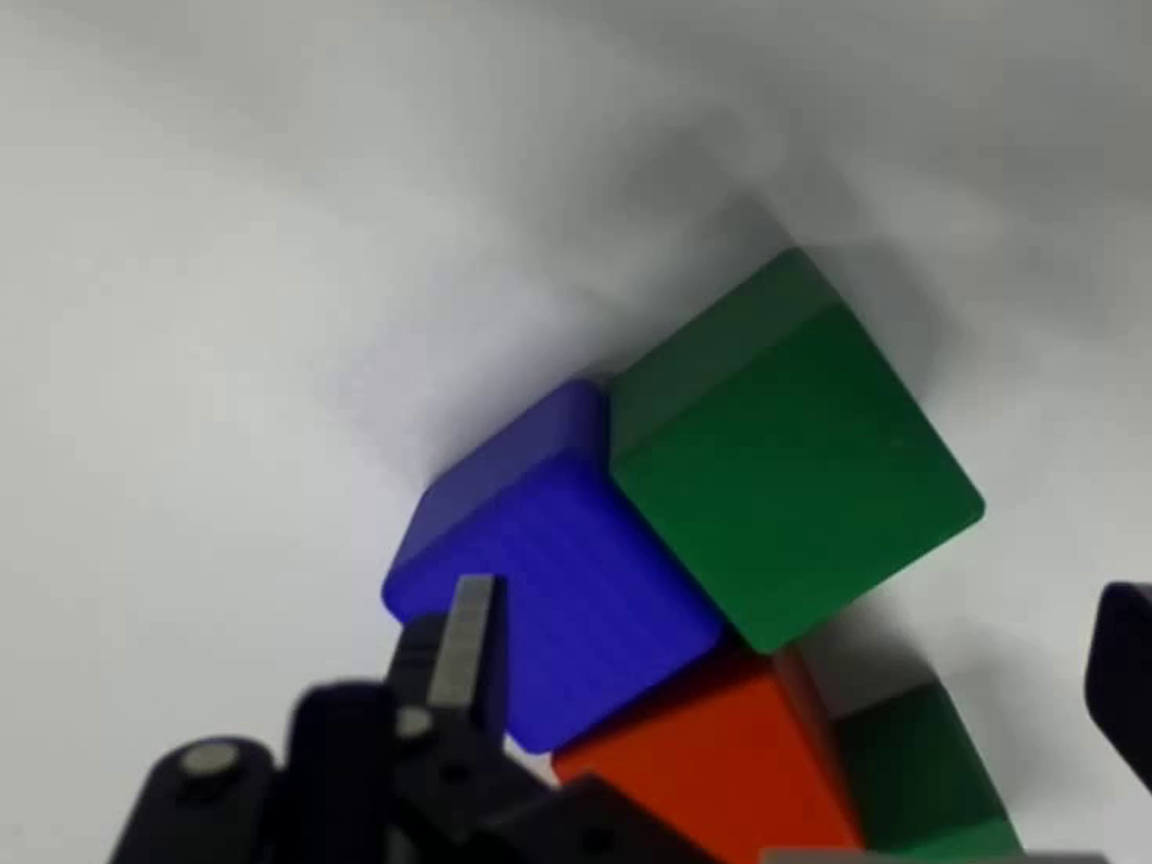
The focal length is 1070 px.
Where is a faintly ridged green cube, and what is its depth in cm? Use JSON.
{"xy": [786, 471], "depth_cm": 19.0}
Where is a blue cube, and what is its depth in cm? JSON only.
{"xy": [528, 518], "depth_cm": 19.5}
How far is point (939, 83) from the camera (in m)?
0.211
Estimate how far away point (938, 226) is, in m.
0.222
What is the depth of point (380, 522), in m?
0.252
